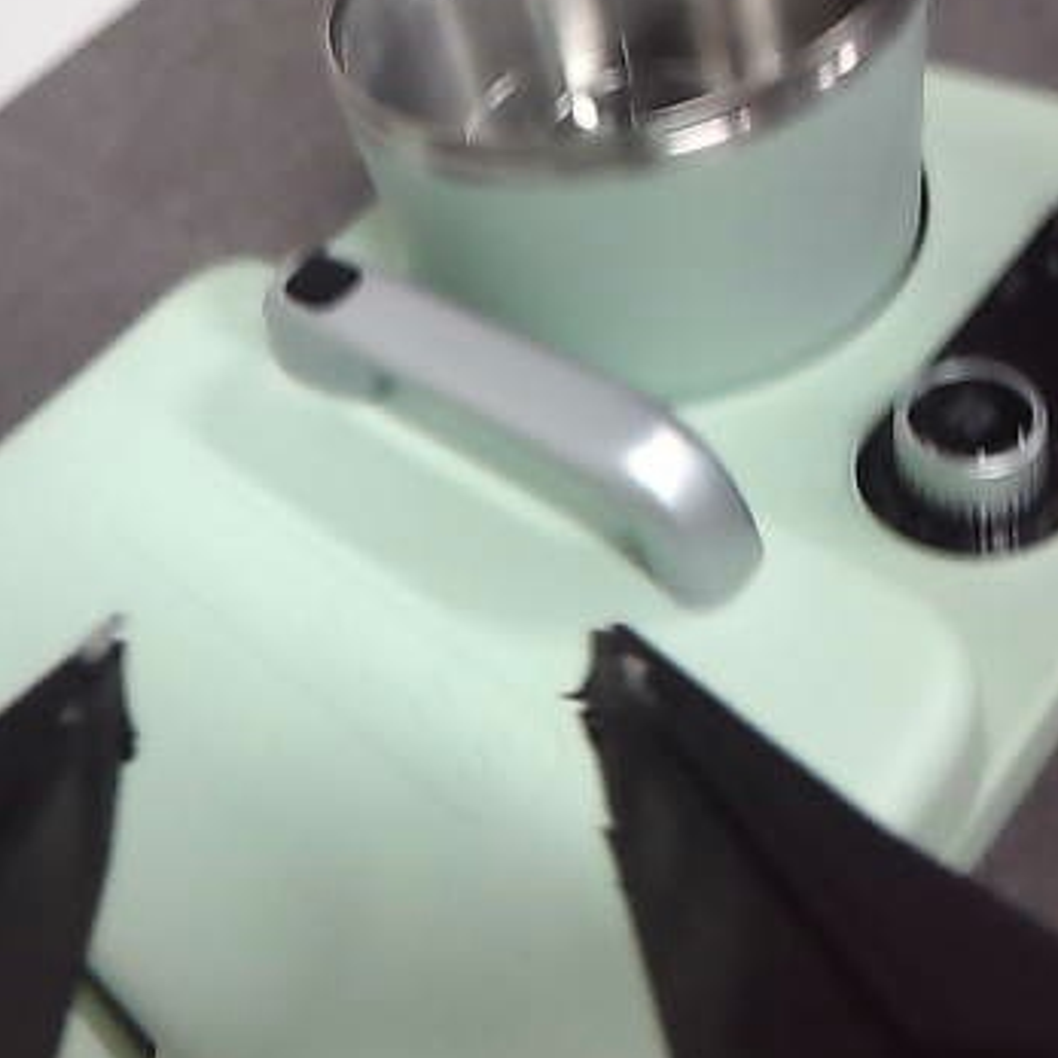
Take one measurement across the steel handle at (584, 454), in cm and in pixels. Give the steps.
Real size ≈ 13.8 cm
Edges: (278, 273), (761, 559)
Size in pixels = √((761 − 278)² + (559 − 273)²) = 561 px
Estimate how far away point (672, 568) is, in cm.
28.6
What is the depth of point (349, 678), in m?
0.308
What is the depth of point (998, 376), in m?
0.326
